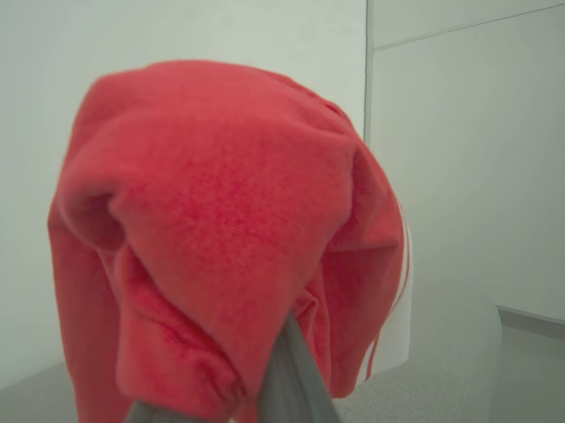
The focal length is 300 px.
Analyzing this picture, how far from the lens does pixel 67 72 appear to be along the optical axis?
44.2cm

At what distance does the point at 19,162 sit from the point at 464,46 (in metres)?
1.10

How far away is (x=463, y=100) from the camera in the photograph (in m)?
0.90

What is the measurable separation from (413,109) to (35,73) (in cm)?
97.2

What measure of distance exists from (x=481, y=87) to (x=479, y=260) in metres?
0.49

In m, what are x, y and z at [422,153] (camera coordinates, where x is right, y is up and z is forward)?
(0.434, 0.178, 0.982)

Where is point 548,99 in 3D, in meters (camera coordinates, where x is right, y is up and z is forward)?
(0.662, 0.280, 0.795)

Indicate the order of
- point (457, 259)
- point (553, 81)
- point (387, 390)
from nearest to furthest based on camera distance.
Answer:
point (387, 390) → point (553, 81) → point (457, 259)

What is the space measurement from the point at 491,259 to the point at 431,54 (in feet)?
2.06

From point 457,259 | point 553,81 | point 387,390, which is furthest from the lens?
point 457,259

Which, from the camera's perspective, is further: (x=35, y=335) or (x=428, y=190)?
(x=428, y=190)

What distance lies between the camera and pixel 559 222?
80.4 centimetres

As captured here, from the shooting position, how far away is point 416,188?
99.9 centimetres

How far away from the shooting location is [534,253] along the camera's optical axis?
2.765ft

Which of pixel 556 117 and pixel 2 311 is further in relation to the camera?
pixel 556 117

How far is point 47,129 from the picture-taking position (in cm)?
43.0

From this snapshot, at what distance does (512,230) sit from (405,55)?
23.98 inches

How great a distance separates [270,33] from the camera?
759 millimetres

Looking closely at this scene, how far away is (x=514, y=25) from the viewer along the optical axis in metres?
0.82

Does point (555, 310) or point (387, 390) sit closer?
point (387, 390)

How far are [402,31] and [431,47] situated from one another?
0.11 m

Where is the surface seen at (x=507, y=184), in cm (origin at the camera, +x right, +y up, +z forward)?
(61.7, 7.2, 86.6)

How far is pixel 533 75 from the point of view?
0.81 m
